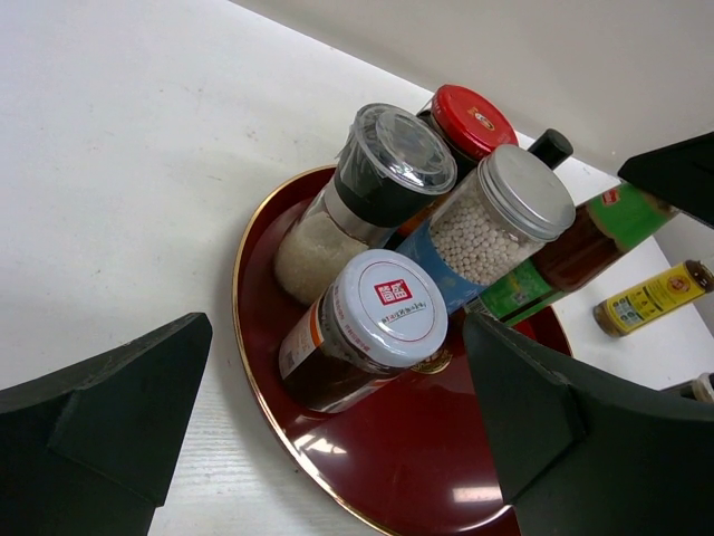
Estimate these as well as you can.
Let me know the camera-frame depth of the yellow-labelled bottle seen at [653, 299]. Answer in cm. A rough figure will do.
Roughly 44 centimeters

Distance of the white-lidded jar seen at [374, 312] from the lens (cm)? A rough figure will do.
Roughly 20 centimeters

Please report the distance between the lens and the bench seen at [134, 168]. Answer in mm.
Roughly 302 millimeters

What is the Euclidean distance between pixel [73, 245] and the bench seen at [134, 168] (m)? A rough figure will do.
Roughly 0.08 meters

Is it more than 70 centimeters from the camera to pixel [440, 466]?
No

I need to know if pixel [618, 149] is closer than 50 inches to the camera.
Yes

